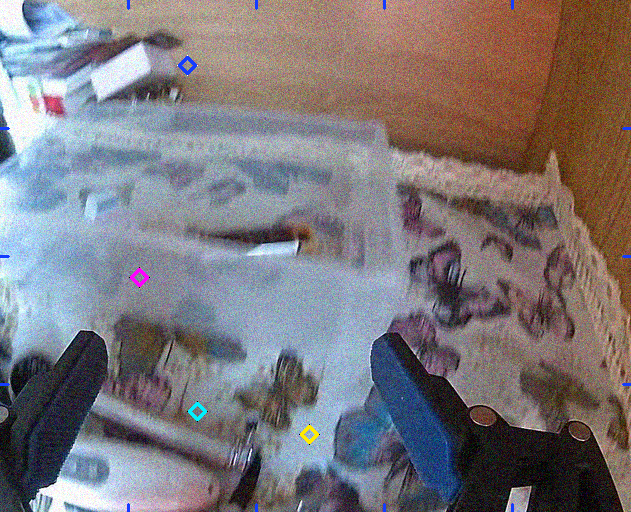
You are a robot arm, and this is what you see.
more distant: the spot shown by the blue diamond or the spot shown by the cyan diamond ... The spot shown by the blue diamond
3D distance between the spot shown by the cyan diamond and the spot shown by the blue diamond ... 0.373 meters
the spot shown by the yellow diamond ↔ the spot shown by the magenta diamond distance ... 0.118 meters
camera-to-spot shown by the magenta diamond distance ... 0.179 meters
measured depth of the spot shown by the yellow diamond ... 0.173 meters
